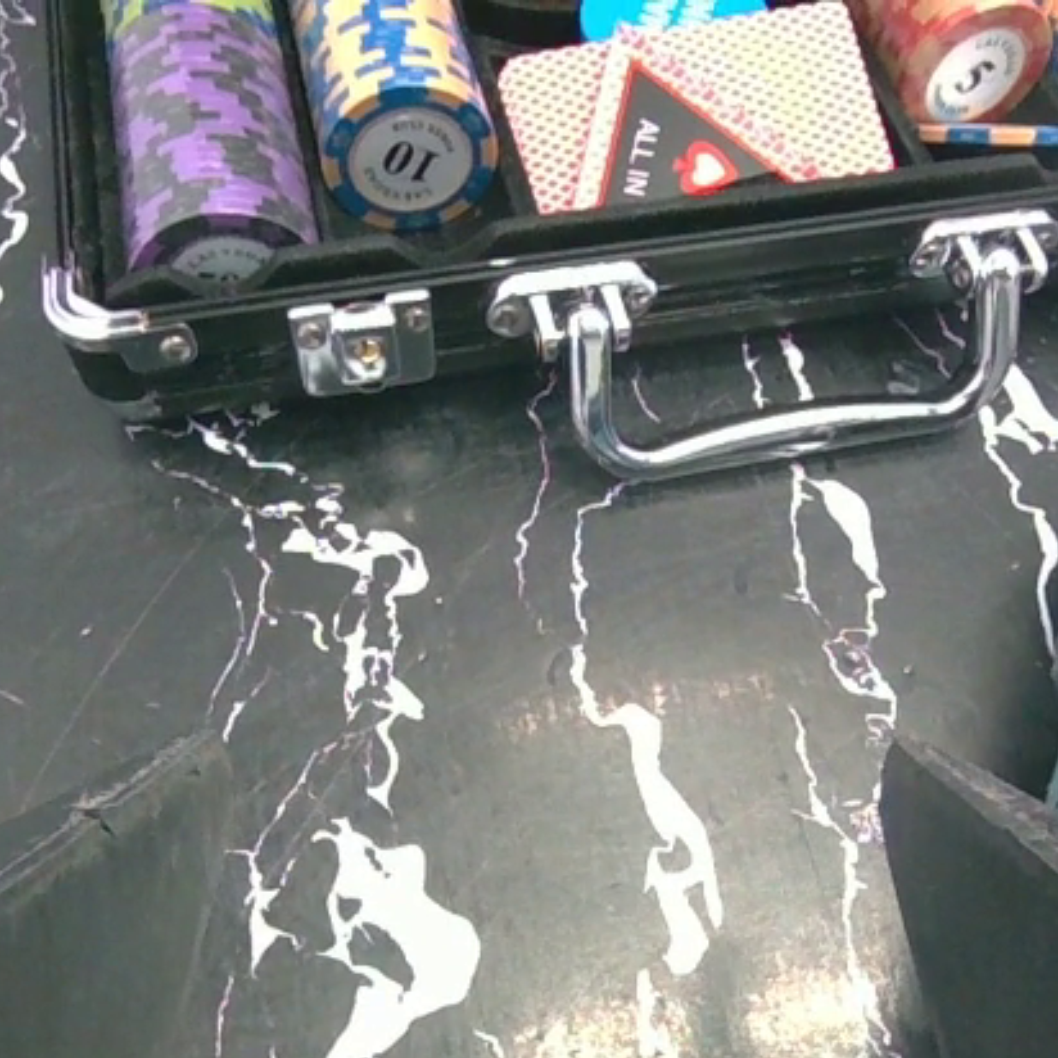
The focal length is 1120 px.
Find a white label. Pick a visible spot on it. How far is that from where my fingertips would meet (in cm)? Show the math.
Where the fingertips would meet: pixel (553, 760), depth: about 14.9 cm
White label: pixel (412, 155), depth: about 25.0 cm
Ahead = object depth - fingertip depth = 25.0 - 14.9 = 10.1 cm
Right of the fingertips: about -3.3 cm
Down from the fingertips: about -12.4 cm
Straight-line distance = sqrt(ahead^2 + right^2 + down^2) = sqrt(10.1^2 + (-3.3)^2 + (-12.4)^2) = 16.3 cm
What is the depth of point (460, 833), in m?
0.21
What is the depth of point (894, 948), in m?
0.20
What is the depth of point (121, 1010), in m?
0.12
